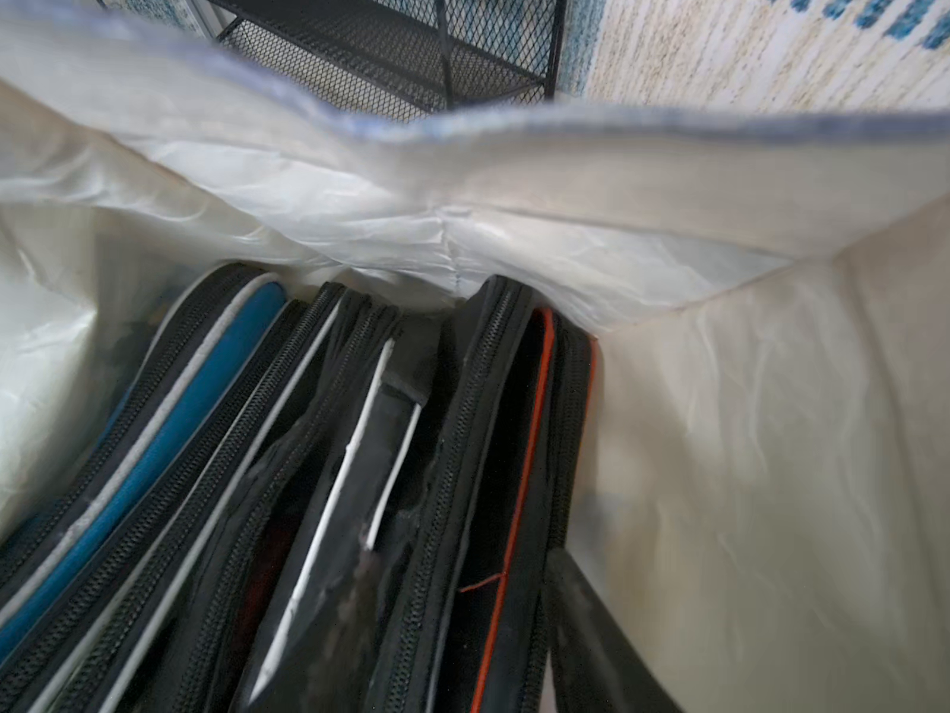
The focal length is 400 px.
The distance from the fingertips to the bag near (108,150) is 130 millimetres.
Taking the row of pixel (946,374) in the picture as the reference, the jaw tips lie below it.
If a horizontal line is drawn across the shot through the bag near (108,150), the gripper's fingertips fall below it.
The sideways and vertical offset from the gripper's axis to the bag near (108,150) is 88 millimetres left and 86 millimetres up.
